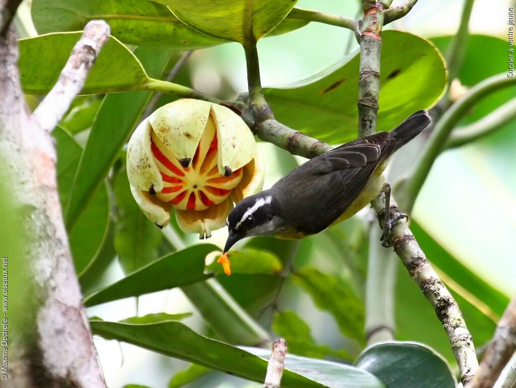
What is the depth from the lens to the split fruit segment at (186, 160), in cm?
364.2
